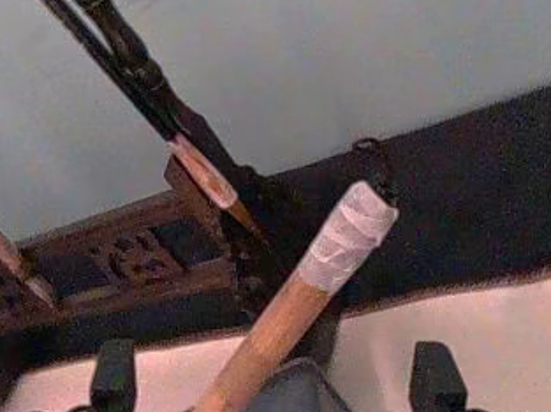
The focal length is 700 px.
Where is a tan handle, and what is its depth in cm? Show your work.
Position in the image: (361, 217)
Endpoints: (267, 306), (303, 334)
Apparent size = √((303 - 267)² + (334 - 306)²) = 46 px
Actual size ≈ 1.3 cm
Depth = focal length × actual size / apparent size = 700 × 1.3 / 46 = 19.8 cm
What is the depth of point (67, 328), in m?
0.499
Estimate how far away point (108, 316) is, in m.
0.481
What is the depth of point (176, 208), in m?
0.321
